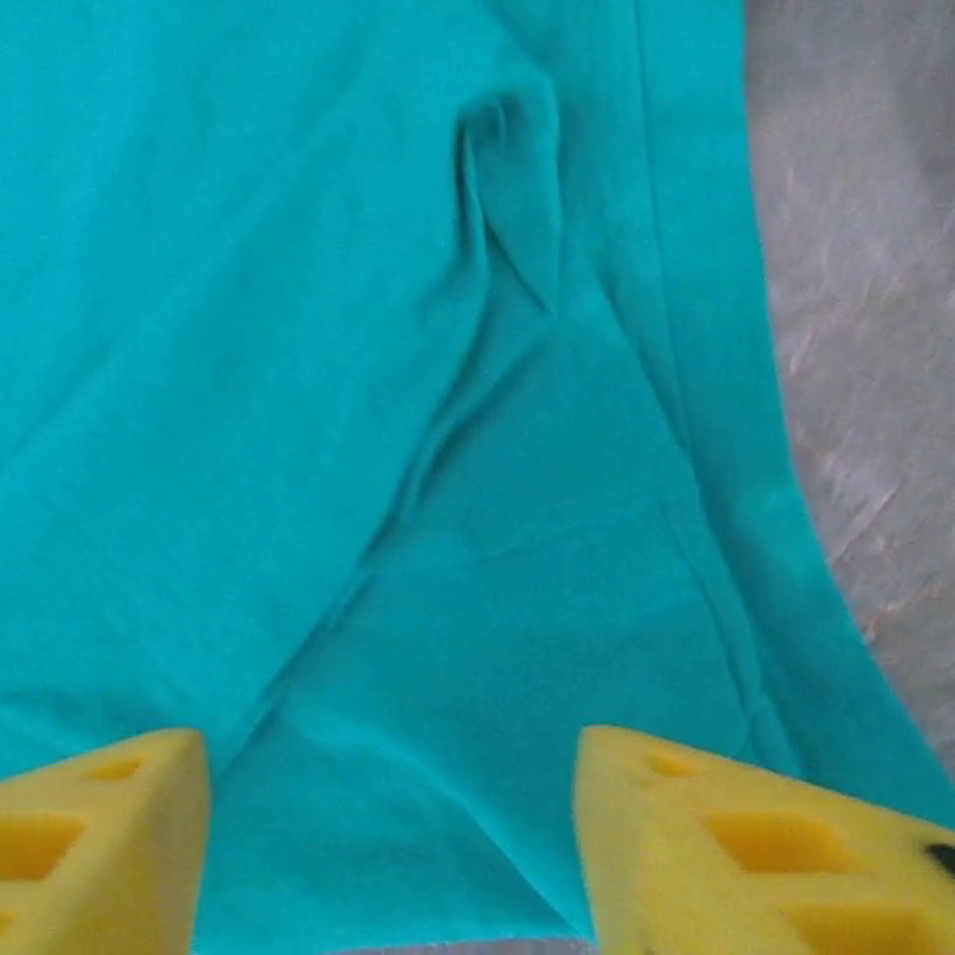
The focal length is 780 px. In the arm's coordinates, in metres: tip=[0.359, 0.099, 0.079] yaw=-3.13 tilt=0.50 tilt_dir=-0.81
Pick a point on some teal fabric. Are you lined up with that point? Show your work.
Teal fabric: at (273, 377)
Going straight down, the gripper lands at: (496, 631)
Offset right in the image ≈ -0.045 m
Offset up in the image ≈ 0.048 m
Image right, in the arm's axes = (cos(yaw), sin(yaw)) = (cos(-3.13), sin(-3.13)) = (-1.000, -0.012)
Image up, in the arm's axes = (-sin(yaw), cos(yaw)) = (0.012, -1.000)
Move = offset right × image right + offset up × image up = -0.045 × (-1.000, -0.012) + 0.048 × (0.012, -1.000) = (0.046, -0.047) m
New position = tip + move = (0.359, 0.099) + (0.046, -0.047) = (0.405, 0.052) m
Length of the move = √(0.046² + (-0.047)²) = 0.066 m
Lined up (within 0.02 m)? 0.066 ≥ 0.02, so no
